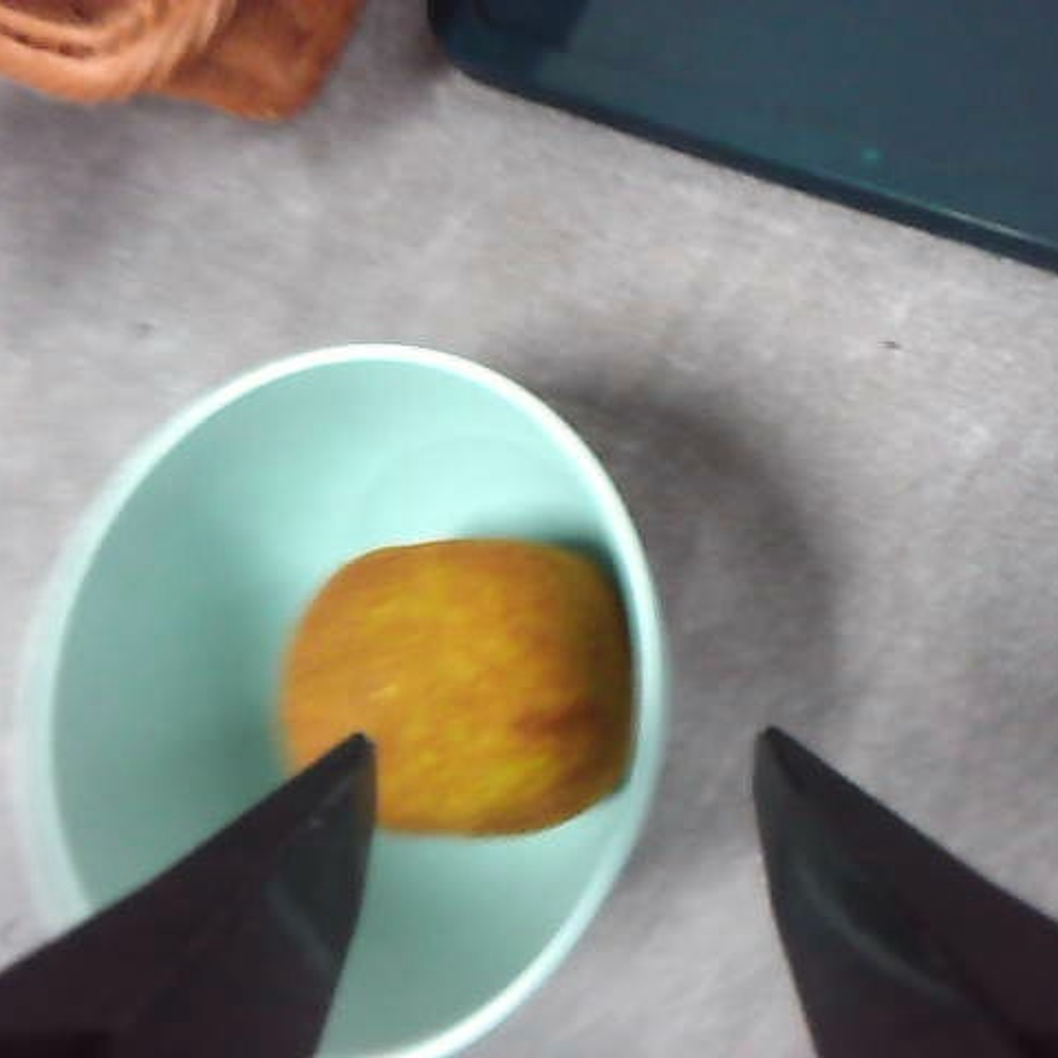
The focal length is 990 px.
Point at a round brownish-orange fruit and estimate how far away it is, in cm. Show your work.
Location: (477, 655)
Opposite edges: (457, 541), (457, 832)
Size in the image = 832 - 541 = 291 px
Real size ~ 5.1 cm
Distance from the camera = focal length * real size / size in the image = 990 * 5.1 / 291 = 17.4 cm
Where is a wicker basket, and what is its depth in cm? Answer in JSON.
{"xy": [245, 56], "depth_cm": 23.6}
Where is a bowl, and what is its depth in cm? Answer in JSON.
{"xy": [338, 452], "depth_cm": 20.7}
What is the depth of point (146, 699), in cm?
20.6
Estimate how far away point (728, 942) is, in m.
0.19
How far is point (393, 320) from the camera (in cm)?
24.5
